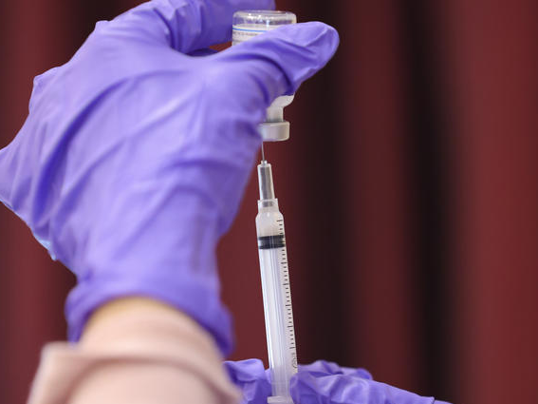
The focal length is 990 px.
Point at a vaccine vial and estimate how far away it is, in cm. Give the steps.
Location: (250, 31)
Opposite edges: (256, 9), (278, 141)
Size in pixels = √((278 − 256)² + (141 − 9)²) = 134 px
Real size ≈ 4.3 cm
Distance = focal length × real size / size in pixels = 990 × 4.3 / 134 = 31.8 cm
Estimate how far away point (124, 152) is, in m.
0.260
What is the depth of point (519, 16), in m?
0.445
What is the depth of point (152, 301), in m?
0.233
